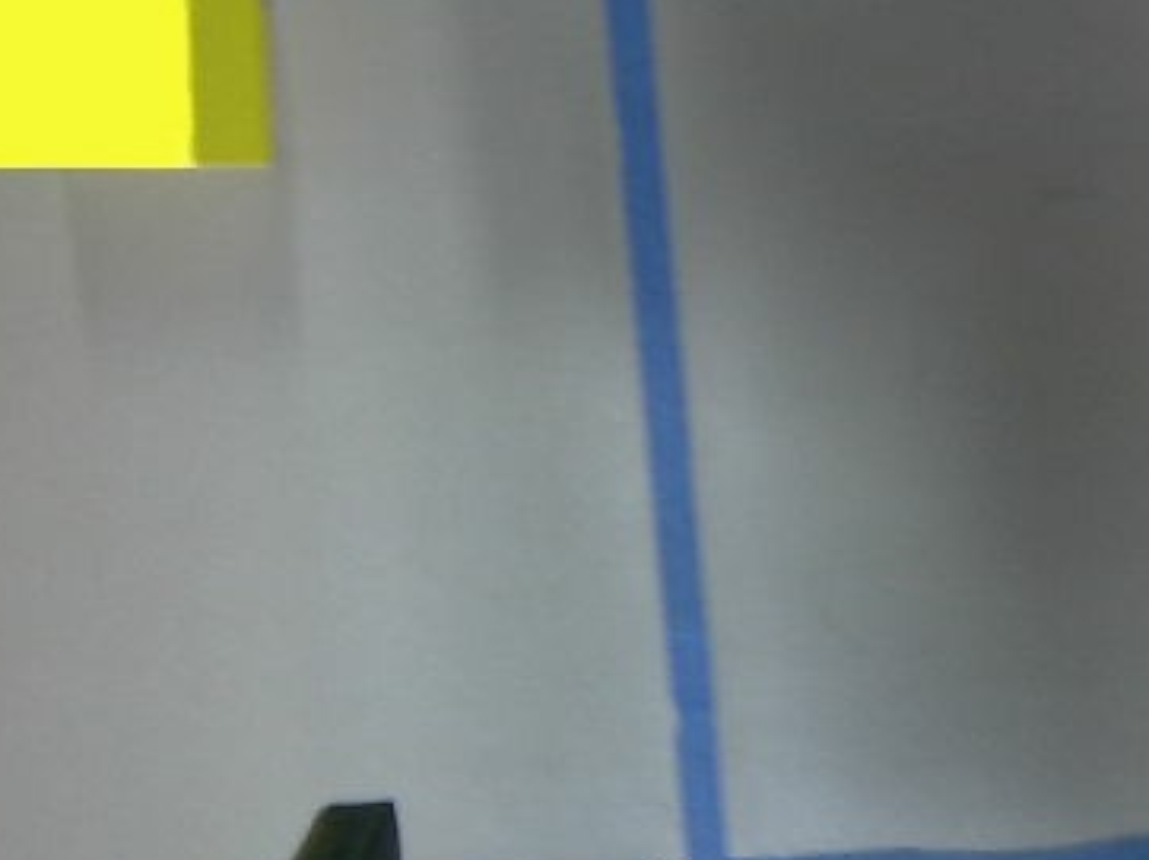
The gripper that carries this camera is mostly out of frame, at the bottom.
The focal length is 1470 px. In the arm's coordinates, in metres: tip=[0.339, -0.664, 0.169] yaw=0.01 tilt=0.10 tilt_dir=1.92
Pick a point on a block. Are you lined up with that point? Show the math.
Block: at (99, 26)
Where the gripper would land: (814, 545)
Gap right in the picture ≈ -0.139 m
Gap up in the picture ≈ 0.111 m
Picture right, in the arm's axes = (cos(yaw), sin(yaw)) = (cos(0.01), sin(0.01)) = (1.000, 0.010)
Picture up, in the arm's axes = (-sin(yaw), cos(yaw)) = (-0.010, 1.000)
Move = gap right * picture right + gap up * picture up = -0.139 * (1.000, 0.010) + 0.111 * (-0.010, 1.000) = (-0.140, 0.110) m
Goal = tip + move = (0.339, -0.664) + (-0.140, 0.110) = (0.199, -0.554) m
Distance to move = sqrt((-0.140)^2 + 0.110^2) = 0.178 m
Lined up (within 0.02 m)? 0.178 >= 0.02, so no
